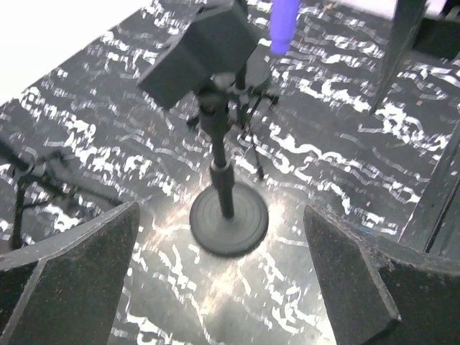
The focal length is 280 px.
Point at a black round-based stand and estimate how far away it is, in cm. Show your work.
Pixel: (235, 236)
Endpoints: (190, 225), (267, 215)
Span in the image = sqrt((267 - 190)^2 + (225 - 215)^2) = 78 px
Actual span: about 10.8 cm
Distance from the camera = focal length * actual span / span in the image = 280 * 10.8 / 78 = 38.8 cm
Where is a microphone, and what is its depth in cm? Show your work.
Pixel: (284, 23)
Endpoints: (270, 24), (295, 28)
Span in the image = sqrt((295 - 270)^2 + (28 - 24)^2) = 25 px
Actual span: about 3.1 cm
Distance from the camera = focal length * actual span / span in the image = 280 * 3.1 / 25 = 34.7 cm
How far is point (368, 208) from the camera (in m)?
0.39
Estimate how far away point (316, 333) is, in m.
0.32
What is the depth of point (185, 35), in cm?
15.0
